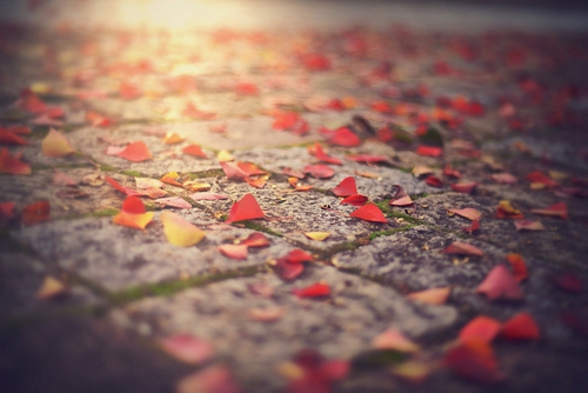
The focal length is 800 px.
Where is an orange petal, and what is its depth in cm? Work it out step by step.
Position in the image: (394, 341)
Edges: (373, 339), (419, 347)
Apparent span = √((419 − 373)² + (347 − 339)²) = 47 px
Actual span ≈ 2.6 cm
Depth = focal length × actual span / apparent span = 800 × 2.6 / 47 = 44.3 cm
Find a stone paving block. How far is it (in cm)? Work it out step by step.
Position in the image: (140, 250)
Edges: (15, 235), (286, 252)
Apparent span = √((286 − 15)² + (252 − 235)²) = 272 px
Actual span ≈ 16.9 cm
Depth = focal length × actual span / apparent span = 800 × 16.9 / 272 = 49.7 cm
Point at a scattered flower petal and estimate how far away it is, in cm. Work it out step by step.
Position in the image: (187, 348)
Edges: (158, 340), (213, 354)
Apparent span = √((213 − 158)² + (354 − 340)²) = 57 px
Actual span ≈ 3.0 cm
Depth = focal length × actual span / apparent span = 800 × 3.0 / 57 = 42.1 cm
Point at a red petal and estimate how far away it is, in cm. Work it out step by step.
Position in the image: (473, 361)
Edges: (447, 352), (500, 374)
Apparent span = √((500 − 447)² + (374 − 352)²) = 57 px
Actual span ≈ 3.0 cm
Depth = focal length × actual span / apparent span = 800 × 3.0 / 57 = 42.1 cm
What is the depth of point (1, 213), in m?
0.52
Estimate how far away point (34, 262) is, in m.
0.47
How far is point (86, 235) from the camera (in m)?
0.51
